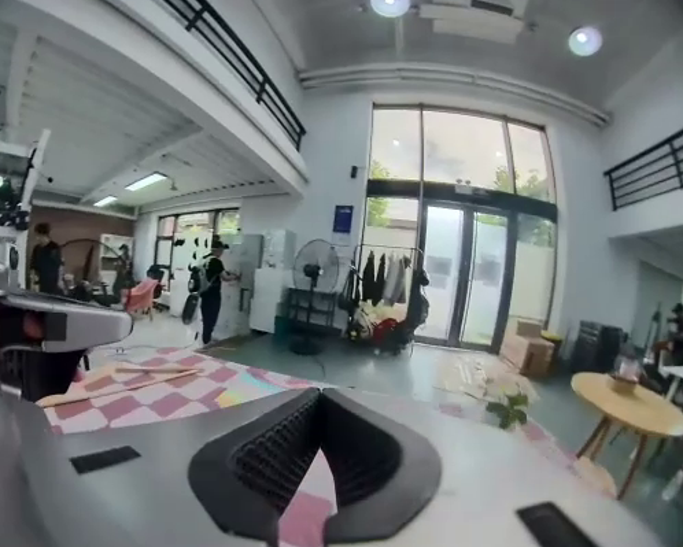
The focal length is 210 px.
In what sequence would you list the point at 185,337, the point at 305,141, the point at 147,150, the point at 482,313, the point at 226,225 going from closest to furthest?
the point at 147,150 < the point at 185,337 < the point at 482,313 < the point at 305,141 < the point at 226,225

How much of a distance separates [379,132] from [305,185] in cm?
176.6

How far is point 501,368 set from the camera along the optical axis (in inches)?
93.47

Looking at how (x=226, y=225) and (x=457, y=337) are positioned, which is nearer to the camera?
(x=457, y=337)

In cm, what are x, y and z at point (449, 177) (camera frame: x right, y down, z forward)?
(187.1, -166.8, 328.4)

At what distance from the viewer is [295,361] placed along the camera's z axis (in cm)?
219.9

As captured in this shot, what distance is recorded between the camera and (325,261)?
2.711 metres

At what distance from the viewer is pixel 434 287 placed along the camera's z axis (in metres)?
3.311

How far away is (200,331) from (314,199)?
3010 millimetres

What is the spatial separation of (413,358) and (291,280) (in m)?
2.187

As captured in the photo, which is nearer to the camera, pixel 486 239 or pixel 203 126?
pixel 203 126

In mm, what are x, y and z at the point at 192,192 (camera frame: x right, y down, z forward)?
(-3323, -1909, 3908)

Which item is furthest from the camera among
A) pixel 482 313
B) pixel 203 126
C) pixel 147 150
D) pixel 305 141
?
pixel 305 141

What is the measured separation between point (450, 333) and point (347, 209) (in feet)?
8.738

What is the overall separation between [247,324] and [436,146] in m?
4.553

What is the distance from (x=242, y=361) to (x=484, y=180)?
4580 mm

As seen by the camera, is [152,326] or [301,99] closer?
[152,326]

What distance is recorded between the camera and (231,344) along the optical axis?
2.569 metres

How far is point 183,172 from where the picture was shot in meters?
2.875

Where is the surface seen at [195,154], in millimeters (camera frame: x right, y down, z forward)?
(-2069, -1788, 2395)

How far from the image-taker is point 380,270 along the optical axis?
10.030 feet

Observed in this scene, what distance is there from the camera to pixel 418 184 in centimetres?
336.2

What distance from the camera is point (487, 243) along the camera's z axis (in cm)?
314.4
